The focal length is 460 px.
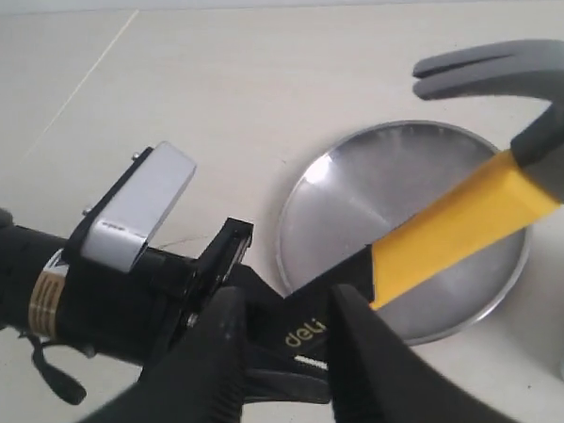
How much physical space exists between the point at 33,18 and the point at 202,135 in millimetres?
683

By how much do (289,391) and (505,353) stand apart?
0.584 ft

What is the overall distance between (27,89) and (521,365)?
0.86 m

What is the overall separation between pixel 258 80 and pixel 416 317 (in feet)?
1.17

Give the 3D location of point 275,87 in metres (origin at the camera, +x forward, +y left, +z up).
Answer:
(0.555, 0.008, 0.150)

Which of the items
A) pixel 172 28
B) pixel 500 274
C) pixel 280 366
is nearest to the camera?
pixel 280 366

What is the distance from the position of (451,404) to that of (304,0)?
61.8cm

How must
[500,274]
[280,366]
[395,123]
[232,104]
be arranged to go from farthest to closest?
[232,104]
[395,123]
[500,274]
[280,366]

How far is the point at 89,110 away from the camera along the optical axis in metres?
0.71

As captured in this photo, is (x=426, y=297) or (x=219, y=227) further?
(x=219, y=227)

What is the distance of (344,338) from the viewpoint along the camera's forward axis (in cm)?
9.8

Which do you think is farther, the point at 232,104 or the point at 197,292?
the point at 232,104

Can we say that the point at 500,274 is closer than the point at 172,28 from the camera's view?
Yes

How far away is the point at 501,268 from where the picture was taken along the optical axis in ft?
1.06

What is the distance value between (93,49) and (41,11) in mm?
282

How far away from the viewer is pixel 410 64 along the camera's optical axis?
48.1 centimetres

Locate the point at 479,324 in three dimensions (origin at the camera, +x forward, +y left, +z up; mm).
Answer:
(336, -140, -80)

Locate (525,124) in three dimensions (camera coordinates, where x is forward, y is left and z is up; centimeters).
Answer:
(39.2, -20.6, 7.3)

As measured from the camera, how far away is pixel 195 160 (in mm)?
553

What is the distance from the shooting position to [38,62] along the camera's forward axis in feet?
2.85

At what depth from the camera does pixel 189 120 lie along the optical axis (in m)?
0.59

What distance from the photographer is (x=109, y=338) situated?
0.762 feet

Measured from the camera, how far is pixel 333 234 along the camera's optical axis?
1.359 feet
